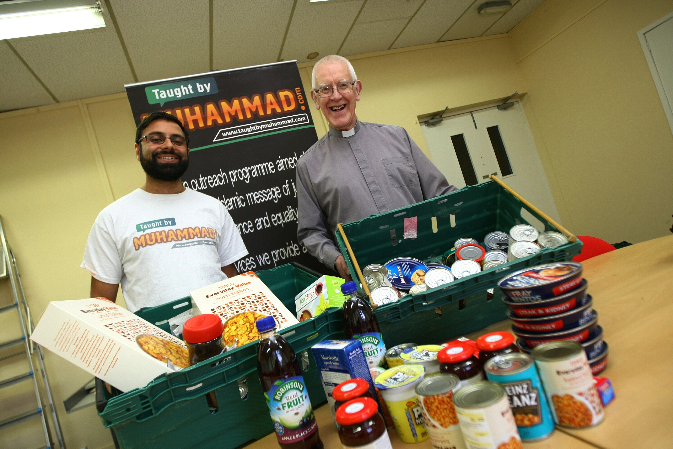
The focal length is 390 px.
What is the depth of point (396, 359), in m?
0.927
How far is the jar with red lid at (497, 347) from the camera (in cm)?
77.7
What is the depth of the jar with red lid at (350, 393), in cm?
73.2
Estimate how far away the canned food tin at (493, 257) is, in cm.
137.7
